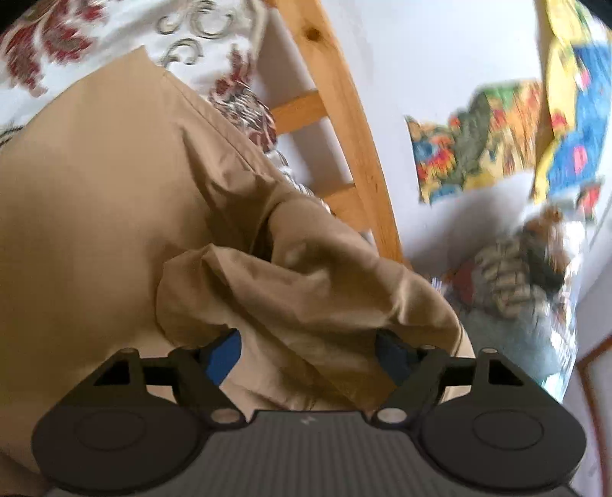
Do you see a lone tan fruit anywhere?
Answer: nope
From where the camera sits, does the spot at 488,166 lie nearer than the spot at 93,127?
Answer: nope
How long would a straight line from the spot at 514,106 to the spot at 269,440 be? Roughly is fine.
Answer: I'd say 0.72 metres.
Do you have the wall drawings in sight?
Answer: yep
